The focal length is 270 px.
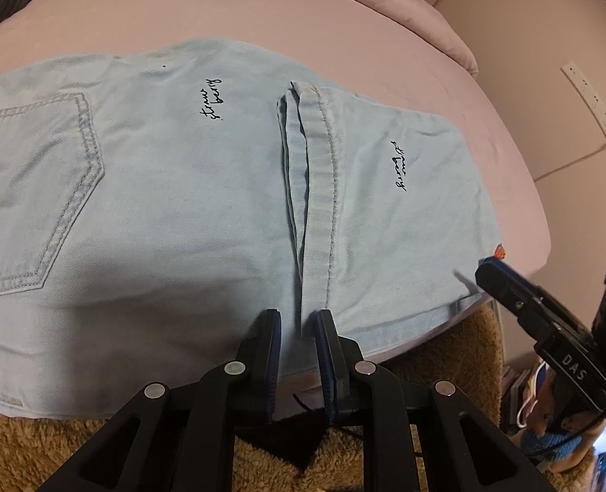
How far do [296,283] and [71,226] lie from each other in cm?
9.9

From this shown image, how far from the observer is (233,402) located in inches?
2.57

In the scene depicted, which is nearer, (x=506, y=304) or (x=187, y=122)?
(x=187, y=122)

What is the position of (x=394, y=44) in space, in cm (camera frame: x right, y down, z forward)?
(16.5, -36.1, 35.3)

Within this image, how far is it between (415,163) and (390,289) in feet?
0.315

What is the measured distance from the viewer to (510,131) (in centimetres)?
80.5

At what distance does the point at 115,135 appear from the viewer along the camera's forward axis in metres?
0.087

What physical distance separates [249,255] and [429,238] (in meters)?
0.122

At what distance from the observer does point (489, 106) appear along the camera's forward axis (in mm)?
545

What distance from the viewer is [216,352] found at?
0.095 metres

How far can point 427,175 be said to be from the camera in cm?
17.9

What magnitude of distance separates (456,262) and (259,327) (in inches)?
5.90

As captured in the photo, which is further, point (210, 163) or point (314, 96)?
point (314, 96)

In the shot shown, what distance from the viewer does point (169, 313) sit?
88mm

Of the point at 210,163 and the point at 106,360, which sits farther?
the point at 210,163

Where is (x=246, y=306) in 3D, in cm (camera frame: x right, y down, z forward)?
(-2.3, 2.4, 10.3)

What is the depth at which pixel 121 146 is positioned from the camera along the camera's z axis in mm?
89
